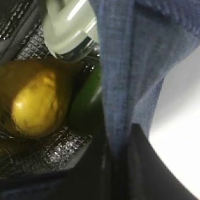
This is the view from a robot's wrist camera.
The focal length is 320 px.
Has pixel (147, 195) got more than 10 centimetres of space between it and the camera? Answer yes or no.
no
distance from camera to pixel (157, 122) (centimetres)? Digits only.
28.2
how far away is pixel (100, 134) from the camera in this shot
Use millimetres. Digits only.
108
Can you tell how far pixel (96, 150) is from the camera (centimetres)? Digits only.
9.7
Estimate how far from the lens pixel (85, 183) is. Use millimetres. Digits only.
81
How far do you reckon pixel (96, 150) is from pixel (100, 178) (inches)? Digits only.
0.6
